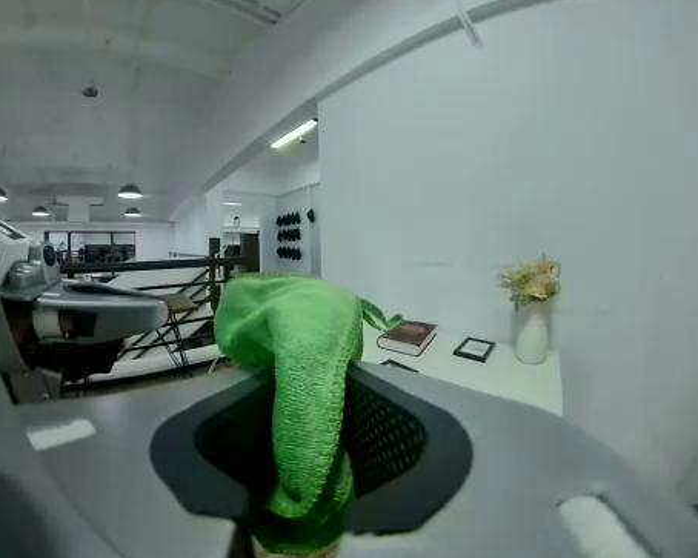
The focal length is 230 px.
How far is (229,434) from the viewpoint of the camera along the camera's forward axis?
66 mm

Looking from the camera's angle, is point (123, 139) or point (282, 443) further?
point (123, 139)

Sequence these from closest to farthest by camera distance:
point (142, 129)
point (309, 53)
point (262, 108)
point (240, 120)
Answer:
point (309, 53), point (262, 108), point (240, 120), point (142, 129)

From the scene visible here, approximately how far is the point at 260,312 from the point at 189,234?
5.343 meters

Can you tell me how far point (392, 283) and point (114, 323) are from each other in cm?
106.1

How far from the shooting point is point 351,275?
4.190ft

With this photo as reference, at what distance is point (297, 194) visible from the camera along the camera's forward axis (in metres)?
3.942

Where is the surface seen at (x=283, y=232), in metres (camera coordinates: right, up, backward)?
(-1.283, 0.903, -4.387)

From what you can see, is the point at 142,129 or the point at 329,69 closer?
the point at 329,69

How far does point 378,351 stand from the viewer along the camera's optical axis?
2.692 ft

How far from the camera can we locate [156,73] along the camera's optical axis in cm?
162.0

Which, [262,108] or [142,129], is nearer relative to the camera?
[262,108]

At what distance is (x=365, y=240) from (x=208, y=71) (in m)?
3.023

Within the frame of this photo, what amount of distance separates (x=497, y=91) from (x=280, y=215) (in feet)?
13.896

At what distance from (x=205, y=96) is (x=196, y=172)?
1.248m

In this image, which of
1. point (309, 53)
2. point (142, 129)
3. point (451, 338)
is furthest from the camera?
point (142, 129)

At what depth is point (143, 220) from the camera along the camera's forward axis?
13.915 feet

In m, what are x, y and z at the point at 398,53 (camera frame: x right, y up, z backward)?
(0.300, 1.132, -0.868)

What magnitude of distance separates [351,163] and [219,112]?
8.556 feet

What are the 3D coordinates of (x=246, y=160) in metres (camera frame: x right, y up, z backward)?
(-1.130, 1.322, -2.231)

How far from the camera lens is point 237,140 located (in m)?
1.975

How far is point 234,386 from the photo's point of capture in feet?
0.247

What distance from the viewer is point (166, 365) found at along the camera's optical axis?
5.322 feet
